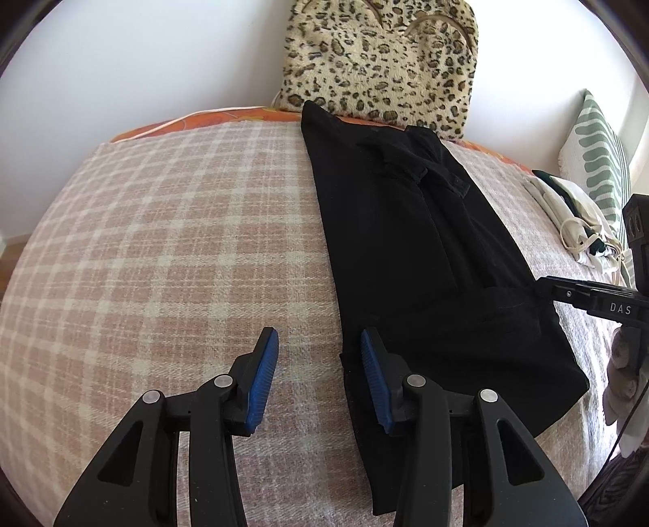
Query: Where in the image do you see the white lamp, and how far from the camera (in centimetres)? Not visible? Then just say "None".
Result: None
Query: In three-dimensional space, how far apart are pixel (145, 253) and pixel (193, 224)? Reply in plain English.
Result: They're about 4.2 cm apart.
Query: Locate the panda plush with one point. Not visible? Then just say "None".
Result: None
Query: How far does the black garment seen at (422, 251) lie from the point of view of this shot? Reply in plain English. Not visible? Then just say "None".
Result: Looks like 16.0 cm.
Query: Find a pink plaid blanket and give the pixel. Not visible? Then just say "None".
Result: (170, 251)
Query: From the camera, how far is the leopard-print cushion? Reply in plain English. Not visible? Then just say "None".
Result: 28.2 cm, roughly.
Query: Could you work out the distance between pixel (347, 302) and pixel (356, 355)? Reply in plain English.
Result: Approximately 3.1 cm.
